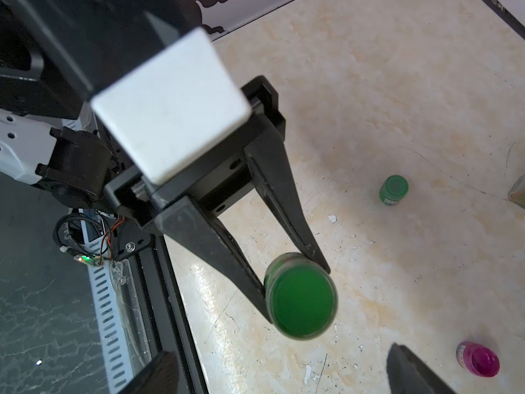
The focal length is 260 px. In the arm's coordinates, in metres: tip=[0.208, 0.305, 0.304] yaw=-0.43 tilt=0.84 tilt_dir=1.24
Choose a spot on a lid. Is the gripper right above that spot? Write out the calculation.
Lid: pixel (300, 302)
Spot straight below the gripper: (304, 333)
Offset right in the picture ≈ 0.007 m
Offset up in the picture ≈ 0.022 m
Picture right, in the arm's axes = (cos(yaw), sin(yaw)) = (cos(-0.43), sin(-0.43)) = (0.909, -0.417)
Picture up, in the arm's axes = (-sin(yaw), cos(yaw)) = (0.417, 0.909)
Move = offset right · picture right + offset up · picture up = 0.007 · (0.909, -0.417) + 0.022 · (0.417, 0.909) = (0.016, 0.017) m
Goal = tip + move = (0.208, 0.305) + (0.016, 0.017) = (0.224, 0.322) m
Distance to move = √(0.016² + 0.017²) = 0.023 m
Lined up (within 0.02 m)? 0.023 ≥ 0.02, so no
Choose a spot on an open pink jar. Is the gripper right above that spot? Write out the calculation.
Open pink jar: pixel (478, 359)
Spot straight below the gripper: (304, 333)
Offset right in the picture ≈ 0.208 m
Offset up in the picture ≈ -0.024 m
Picture right, in the arm's axes = (cos(yaw), sin(yaw)) = (cos(-0.43), sin(-0.43)) = (0.909, -0.417)
Picture up, in the arm's axes = (-sin(yaw), cos(yaw)) = (0.417, 0.909)
Move = offset right · picture right + offset up · picture up = 0.208 · (0.909, -0.417) + (-0.024) · (0.417, 0.909) = (0.179, -0.109) m
Goal = tip + move = (0.208, 0.305) + (0.179, -0.109) = (0.387, 0.196) m
Distance to move = √(0.179² + (-0.109)²) = 0.210 m
Lined up (within 0.02 m)? 0.210 ≥ 0.02, so no
